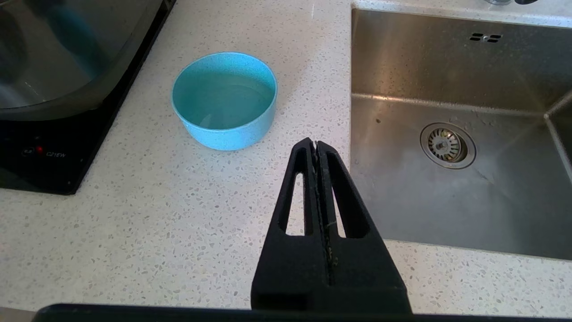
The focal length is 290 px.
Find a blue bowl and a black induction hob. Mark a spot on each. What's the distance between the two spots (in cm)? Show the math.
Blue bowl: at (225, 87), depth ≈ 35.0 cm
Black induction hob: at (48, 148), depth ≈ 31.6 cm
Offset in the image plane ≈ 20.3 cm
Depth offset = 35.0 - 31.6 = 3.4 cm
Straight-line distance = √(offset in the image plane² + depth offset²) = √(20.3² + 3.4²) = 20.6 cm
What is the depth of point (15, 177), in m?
0.300
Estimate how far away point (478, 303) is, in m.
0.245
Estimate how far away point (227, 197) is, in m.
0.292
